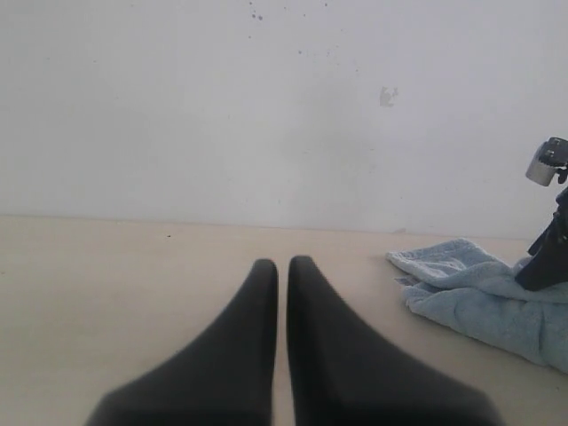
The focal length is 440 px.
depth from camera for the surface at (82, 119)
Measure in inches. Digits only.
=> 23.8
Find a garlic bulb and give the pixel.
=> Not visible
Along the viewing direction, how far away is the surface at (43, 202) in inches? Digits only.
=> 25.5
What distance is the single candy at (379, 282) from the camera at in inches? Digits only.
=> No single candy visible
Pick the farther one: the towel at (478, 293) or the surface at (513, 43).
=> surface at (513, 43)
